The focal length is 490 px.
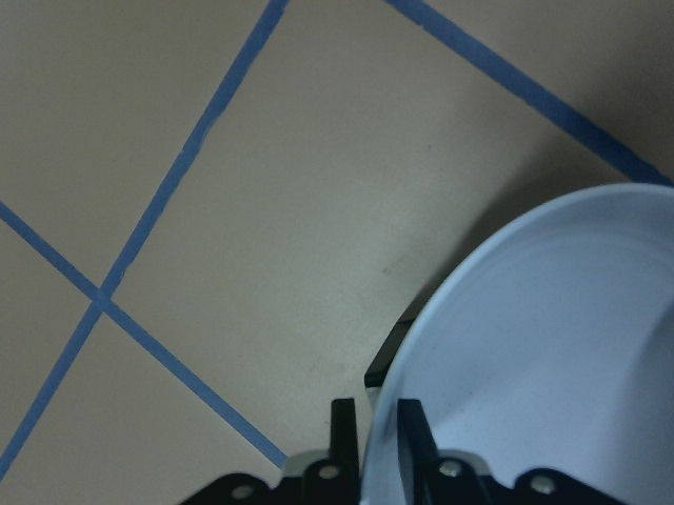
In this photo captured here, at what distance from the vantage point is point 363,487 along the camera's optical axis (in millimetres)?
157

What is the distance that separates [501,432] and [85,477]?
0.937ft

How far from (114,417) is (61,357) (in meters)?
0.053

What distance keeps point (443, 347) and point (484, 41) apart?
14.2cm

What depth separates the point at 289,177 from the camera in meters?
0.265

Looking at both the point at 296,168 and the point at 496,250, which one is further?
the point at 296,168

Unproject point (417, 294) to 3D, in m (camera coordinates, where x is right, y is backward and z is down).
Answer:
(0.038, -0.258, 0.022)

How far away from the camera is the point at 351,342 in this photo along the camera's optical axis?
0.272 metres

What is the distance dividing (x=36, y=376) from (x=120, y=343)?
0.251 feet

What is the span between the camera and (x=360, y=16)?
9.45 inches

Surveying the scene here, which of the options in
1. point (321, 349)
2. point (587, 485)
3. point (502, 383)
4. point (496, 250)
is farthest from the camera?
point (321, 349)

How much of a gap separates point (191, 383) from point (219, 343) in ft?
0.110

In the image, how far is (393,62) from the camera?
240mm

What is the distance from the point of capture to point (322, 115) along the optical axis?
254 millimetres

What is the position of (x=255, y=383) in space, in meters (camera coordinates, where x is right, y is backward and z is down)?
(-0.053, -0.292, 0.078)

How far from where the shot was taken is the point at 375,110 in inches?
9.70

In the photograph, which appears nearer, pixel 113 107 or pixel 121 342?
pixel 113 107

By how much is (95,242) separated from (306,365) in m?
0.153

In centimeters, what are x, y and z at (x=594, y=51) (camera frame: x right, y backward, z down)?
(11.0, -21.6, -8.8)

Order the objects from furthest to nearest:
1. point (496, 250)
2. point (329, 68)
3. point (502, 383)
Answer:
point (329, 68) > point (502, 383) > point (496, 250)

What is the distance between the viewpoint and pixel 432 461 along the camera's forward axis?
0.395ft

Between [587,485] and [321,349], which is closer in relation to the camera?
[587,485]

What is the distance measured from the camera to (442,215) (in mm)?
247
